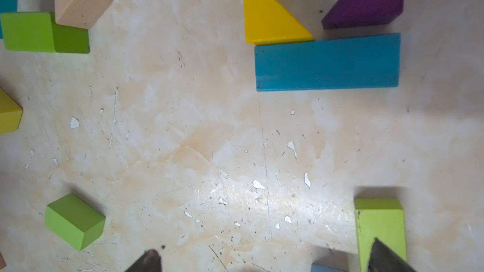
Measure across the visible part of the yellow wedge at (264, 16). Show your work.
Physical size ~ 2.8 cm
Edge pixels: (245, 37), (279, 2)
Size in the image = sqrt((279 - 245)**2 + (37 - 2)**2) = 49 px
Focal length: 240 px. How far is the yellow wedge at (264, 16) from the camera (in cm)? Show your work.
Depth = focal length * physical size / size in the image = 240 * 2.8 / 49 = 13.7 cm
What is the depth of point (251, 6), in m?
0.147
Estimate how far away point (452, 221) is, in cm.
16.3
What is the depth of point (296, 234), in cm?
19.7
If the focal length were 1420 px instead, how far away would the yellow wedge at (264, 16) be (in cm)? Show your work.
Depth = focal length * physical size / size in the image = 1420 * 2.8 / 49 = 81.1 cm
